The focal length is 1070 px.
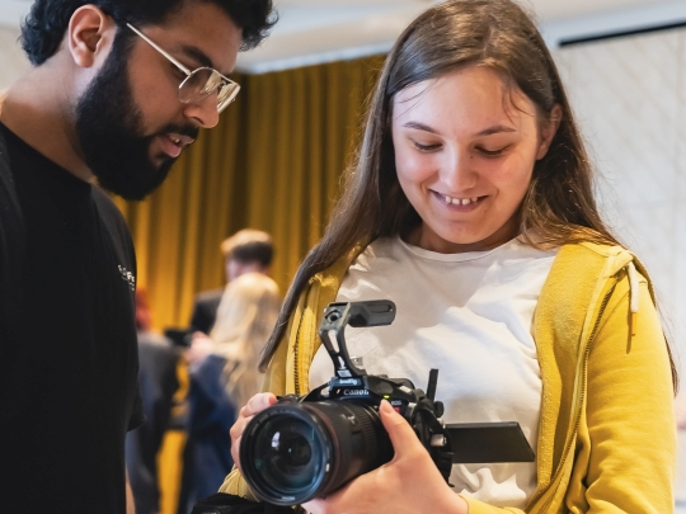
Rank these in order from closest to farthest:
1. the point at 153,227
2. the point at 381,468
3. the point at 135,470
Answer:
the point at 381,468 < the point at 135,470 < the point at 153,227

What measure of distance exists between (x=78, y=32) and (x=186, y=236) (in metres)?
5.00

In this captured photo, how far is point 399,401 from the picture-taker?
105 centimetres

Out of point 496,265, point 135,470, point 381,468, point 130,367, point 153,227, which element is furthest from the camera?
point 153,227

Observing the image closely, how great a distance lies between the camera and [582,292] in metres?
1.13

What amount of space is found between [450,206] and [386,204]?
14 centimetres

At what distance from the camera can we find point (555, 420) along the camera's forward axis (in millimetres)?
1106

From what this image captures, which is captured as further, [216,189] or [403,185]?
[216,189]

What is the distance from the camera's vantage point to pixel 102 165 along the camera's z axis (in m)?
1.45

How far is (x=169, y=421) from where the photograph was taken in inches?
183

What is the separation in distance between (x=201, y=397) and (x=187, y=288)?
2.11 meters

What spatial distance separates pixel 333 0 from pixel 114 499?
13.6ft

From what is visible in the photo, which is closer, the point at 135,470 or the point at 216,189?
the point at 135,470

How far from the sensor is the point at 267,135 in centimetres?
640

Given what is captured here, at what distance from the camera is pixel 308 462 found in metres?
0.97

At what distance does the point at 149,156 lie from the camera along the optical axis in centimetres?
148

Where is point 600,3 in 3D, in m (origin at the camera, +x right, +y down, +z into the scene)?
(1.17, -1.15, 4.83)

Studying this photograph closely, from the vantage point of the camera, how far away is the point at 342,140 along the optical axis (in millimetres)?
6028

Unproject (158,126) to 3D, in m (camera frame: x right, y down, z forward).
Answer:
(-0.25, -0.18, 1.45)

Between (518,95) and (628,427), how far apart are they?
389 millimetres

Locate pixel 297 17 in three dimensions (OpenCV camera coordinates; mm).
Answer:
(-236, -1258, 5588)

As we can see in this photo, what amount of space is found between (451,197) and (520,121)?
116 millimetres
